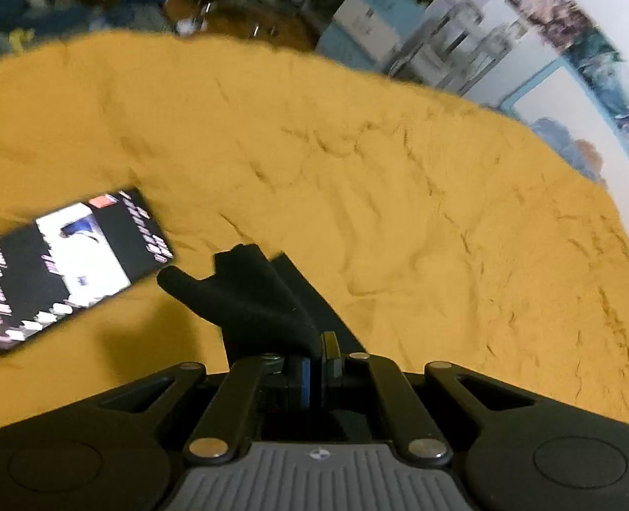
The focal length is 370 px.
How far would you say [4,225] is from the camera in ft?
0.589

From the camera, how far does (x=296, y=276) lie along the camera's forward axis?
308 mm

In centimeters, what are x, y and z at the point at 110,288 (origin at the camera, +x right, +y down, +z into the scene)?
(-13.4, 2.2, 21.9)

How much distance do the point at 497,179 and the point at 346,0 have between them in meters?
1.461

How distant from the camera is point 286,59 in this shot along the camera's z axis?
41.3 cm

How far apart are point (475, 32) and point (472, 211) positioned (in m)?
1.261

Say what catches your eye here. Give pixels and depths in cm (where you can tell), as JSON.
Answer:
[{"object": "yellow bedspread", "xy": [416, 197], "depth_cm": 46.8}, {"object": "black pants", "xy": [257, 297]}, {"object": "dark printed booklet", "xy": [67, 267], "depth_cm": 20.2}]

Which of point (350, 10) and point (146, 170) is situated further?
point (350, 10)

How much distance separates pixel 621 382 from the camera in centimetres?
77.9

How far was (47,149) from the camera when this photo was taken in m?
0.215

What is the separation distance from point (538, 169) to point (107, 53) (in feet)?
3.641

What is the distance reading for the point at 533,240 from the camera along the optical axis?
0.744 metres

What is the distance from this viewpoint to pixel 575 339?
2.209 ft

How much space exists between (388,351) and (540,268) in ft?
1.844

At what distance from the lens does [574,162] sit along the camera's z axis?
1.149 m

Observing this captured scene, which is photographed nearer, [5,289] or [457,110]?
[5,289]

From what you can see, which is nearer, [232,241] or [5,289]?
[5,289]

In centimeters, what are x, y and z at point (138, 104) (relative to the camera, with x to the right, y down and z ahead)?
(-15.1, -12.9, 27.6)
